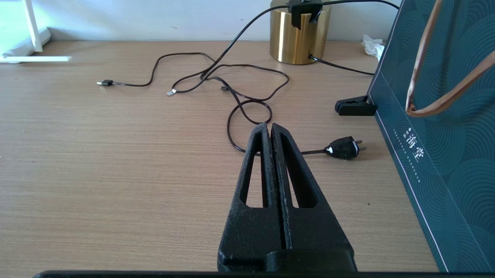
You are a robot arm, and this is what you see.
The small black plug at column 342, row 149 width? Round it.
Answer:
3cm.
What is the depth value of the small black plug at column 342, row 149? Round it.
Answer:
34cm.
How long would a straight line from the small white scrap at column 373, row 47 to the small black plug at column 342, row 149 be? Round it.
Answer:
32cm.
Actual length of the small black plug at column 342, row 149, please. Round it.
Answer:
4cm.
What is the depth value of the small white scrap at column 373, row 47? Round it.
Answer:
53cm.
